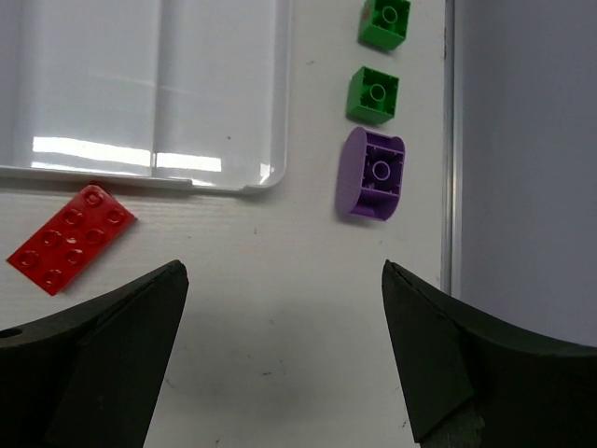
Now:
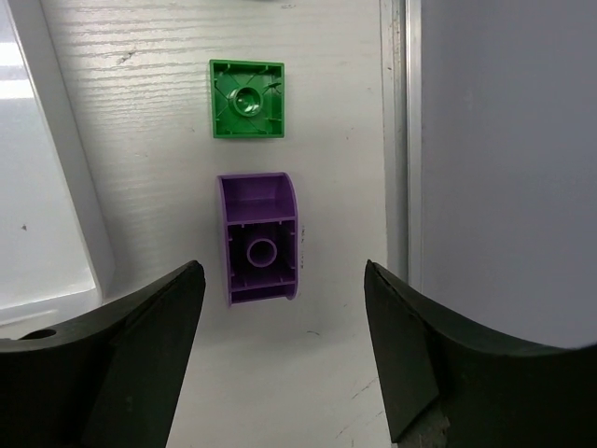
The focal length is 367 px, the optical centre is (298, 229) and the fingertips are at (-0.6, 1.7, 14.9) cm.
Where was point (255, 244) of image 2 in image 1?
[378, 163]
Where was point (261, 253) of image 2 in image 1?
[380, 172]
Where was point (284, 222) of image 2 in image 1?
[397, 154]
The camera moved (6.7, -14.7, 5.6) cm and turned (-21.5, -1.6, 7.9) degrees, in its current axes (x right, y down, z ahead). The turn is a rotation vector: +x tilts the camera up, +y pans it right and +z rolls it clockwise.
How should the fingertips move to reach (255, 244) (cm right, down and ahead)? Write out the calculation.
Same point in image 1: (378, 163)
Lens distortion: small
With the camera's turn undone = (378, 163) rotated by (21.5, 1.6, -7.9) degrees = (381, -12)
Parallax in y = -12 - 244 = -256 px
Pixels from centre = -12 - 229 = -241 px
Depth = (focal length * move down - pixels from centre * move ahead) / parallax = (367 * (-14.7) - (-241) * 5.6) / (-256) = (-5394.9 - (-1349.6)) / (-256) = -4045.3 / (-256) = 15.8 cm
Right of the camera = (x - centre x) * depth / focal length = (255 - 298) * 15.8 / 367 = -1.9 cm
Down from the camera = (y - centre y) * depth / focal length = (244 - 229) * 15.8 / 367 = 0.6 cm
Offset = (right, down, depth) - fingertips = (-1.9, 0.6, 15.8) - (-0.6, 1.7, 14.9) = (-1.3, -1.1, 0.9) cm
Would the fingertips close on that exact spot? maybe
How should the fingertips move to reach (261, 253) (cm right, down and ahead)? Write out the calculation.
Same point in image 1: (380, 172)
Lens distortion: small
With the camera's turn undone = (380, 172) rotated by (21.5, 1.6, -7.9) degrees = (384, -1)
Parallax in y = -1 - 253 = -254 px
Pixels from centre = -1 - 229 = -230 px
Depth = (focal length * move down - pixels from centre * move ahead) / parallax = (367 * (-14.7) - (-230) * 5.6) / (-254) = (-5394.9 - (-1288)) / (-254) = -4106.9 / (-254) = 16.2 cm
Right of the camera = (x - centre x) * depth / focal length = (261 - 298) * 16.2 / 367 = -1.6 cm
Down from the camera = (y - centre y) * depth / focal length = (253 - 229) * 16.2 / 367 = 1.1 cm
Offset = (right, down, depth) - fingertips = (-1.6, 1.1, 16.2) - (-0.6, 1.7, 14.9) = (-1.0, -0.6, 1.3) cm
Would the fingertips close on that exact spot? maybe
